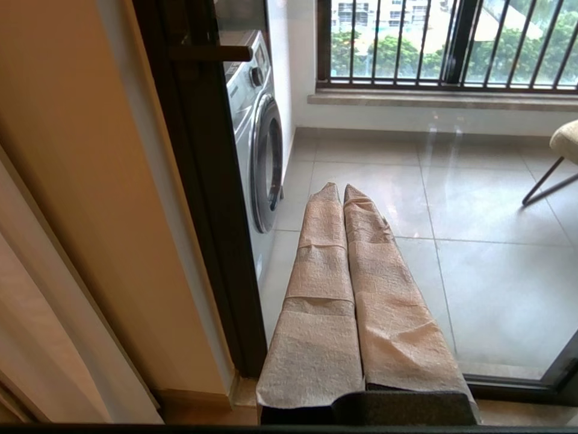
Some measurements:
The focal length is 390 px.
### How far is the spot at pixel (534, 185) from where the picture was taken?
The camera is 185.0 centimeters from the spot at pixel (534, 185).

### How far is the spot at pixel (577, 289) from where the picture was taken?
The camera is 146.2 centimeters from the spot at pixel (577, 289).

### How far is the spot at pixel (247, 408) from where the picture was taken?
The camera is 118.0 centimeters from the spot at pixel (247, 408).

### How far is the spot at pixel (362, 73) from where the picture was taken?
The camera is 213.7 centimeters from the spot at pixel (362, 73).

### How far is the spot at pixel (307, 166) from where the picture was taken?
The camera is 206.9 centimeters from the spot at pixel (307, 166).

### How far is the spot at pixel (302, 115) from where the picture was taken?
The camera is 221.2 centimeters from the spot at pixel (302, 115).

